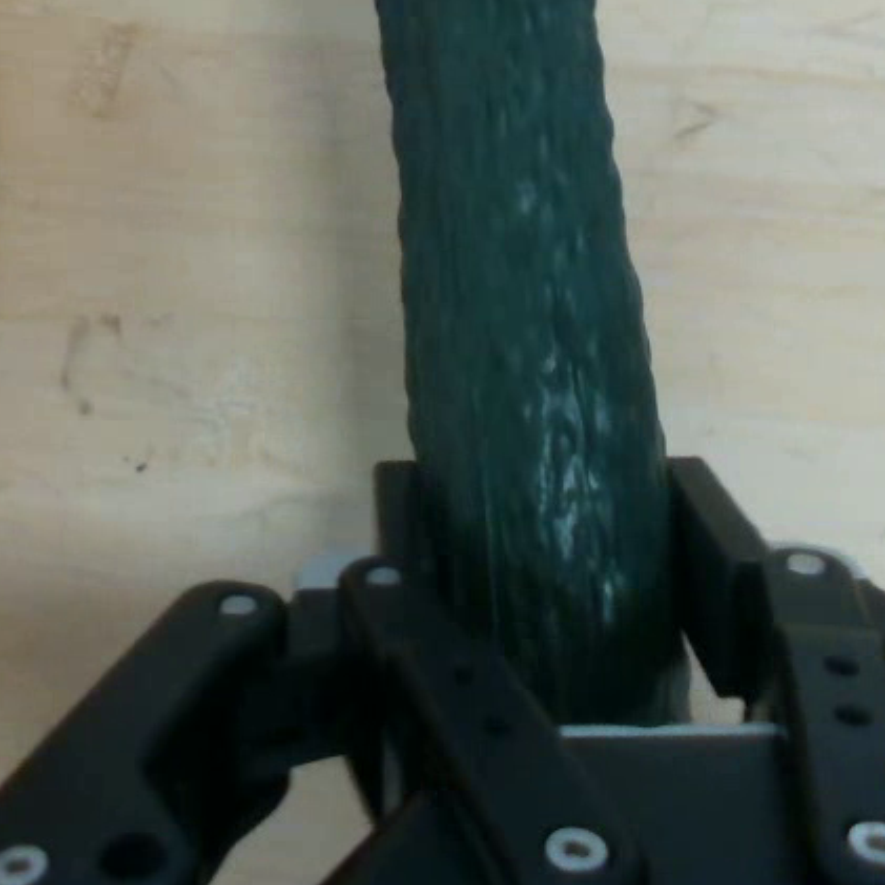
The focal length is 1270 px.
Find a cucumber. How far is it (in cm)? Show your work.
Position in the image: (530, 381)
Endpoints: (405, 312), (639, 290)
Size in pixels = sqrt((639 - 405)^2 + (312 - 290)^2) = 235 px
True size: about 3.2 cm
Distance = focal length * true size / size in pixels = 1270 * 3.2 / 235 = 17.3 cm
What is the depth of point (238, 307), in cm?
26.5
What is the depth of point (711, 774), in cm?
11.2
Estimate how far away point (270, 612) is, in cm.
14.3
